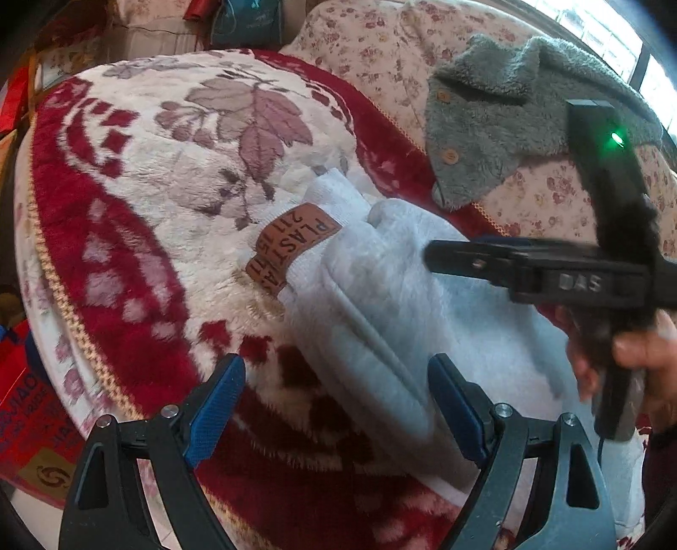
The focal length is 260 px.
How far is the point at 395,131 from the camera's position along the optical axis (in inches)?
14.87

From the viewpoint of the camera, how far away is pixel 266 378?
140 mm

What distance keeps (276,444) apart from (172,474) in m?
0.08

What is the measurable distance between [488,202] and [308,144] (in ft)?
1.00

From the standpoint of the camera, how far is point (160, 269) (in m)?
0.16

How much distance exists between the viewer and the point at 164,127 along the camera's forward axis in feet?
0.50

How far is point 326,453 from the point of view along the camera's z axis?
11.9 centimetres

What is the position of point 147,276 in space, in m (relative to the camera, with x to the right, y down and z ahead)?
(-0.133, -0.005, 0.148)

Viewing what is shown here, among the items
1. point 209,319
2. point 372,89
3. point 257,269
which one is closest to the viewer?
point 209,319

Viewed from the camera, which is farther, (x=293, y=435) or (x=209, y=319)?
(x=209, y=319)

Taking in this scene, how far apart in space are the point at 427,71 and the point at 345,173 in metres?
0.30

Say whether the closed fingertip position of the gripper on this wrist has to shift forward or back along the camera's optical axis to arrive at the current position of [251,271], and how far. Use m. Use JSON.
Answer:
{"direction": "forward", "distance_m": 0.055}

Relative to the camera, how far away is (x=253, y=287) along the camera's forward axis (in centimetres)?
18.2

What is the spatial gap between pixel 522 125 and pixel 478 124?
82 mm

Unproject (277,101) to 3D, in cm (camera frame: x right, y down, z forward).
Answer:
(-6.9, -21.2, 24.1)

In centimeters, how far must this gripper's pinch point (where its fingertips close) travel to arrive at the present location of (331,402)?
3.4

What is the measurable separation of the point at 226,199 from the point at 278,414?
174 millimetres

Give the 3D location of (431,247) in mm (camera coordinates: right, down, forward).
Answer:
(51, -20, 133)

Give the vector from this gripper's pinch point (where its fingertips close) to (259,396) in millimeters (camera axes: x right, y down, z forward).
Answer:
(-44, 29, 2)

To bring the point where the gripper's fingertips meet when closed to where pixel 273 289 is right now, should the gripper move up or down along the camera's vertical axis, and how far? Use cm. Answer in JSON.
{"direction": "up", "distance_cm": 3.1}

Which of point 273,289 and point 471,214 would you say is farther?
point 471,214

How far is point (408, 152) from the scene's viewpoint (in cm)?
37.7

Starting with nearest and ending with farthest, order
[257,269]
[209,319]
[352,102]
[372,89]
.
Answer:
[209,319]
[257,269]
[352,102]
[372,89]

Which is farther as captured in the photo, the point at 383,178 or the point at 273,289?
the point at 383,178

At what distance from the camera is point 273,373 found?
0.14 meters

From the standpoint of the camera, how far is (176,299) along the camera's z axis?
0.15 meters

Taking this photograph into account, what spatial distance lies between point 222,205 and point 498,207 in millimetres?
412
